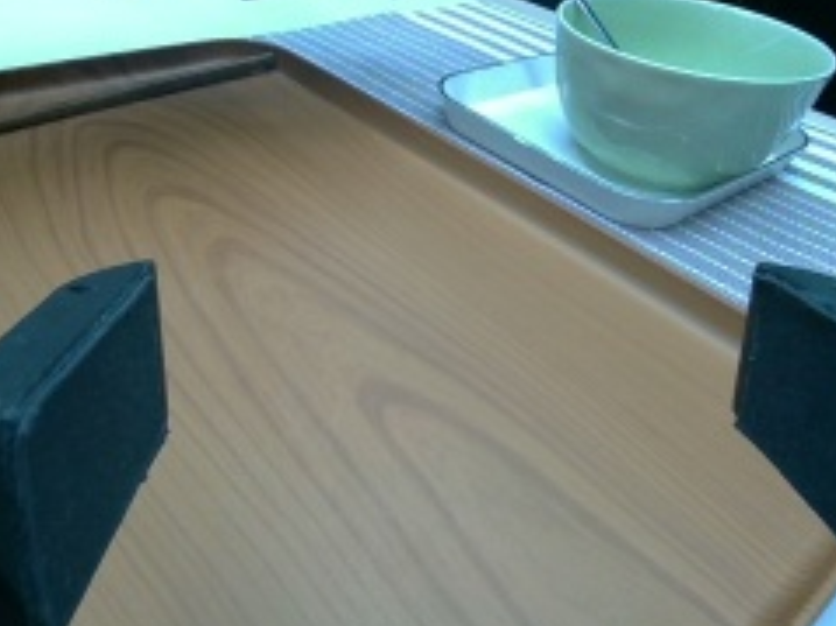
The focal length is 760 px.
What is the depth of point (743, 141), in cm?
31.6
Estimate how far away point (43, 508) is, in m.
0.068
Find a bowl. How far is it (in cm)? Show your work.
Location: (690, 103)
Endpoints: (561, 90), (820, 90)
Apparent size = 820 − 561 = 259 px
Real size ≈ 10.4 cm
Distance = focal length × real size ÷ apparent size = 760 × 10.4 ÷ 259 = 30.5 cm
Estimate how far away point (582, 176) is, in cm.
32.4
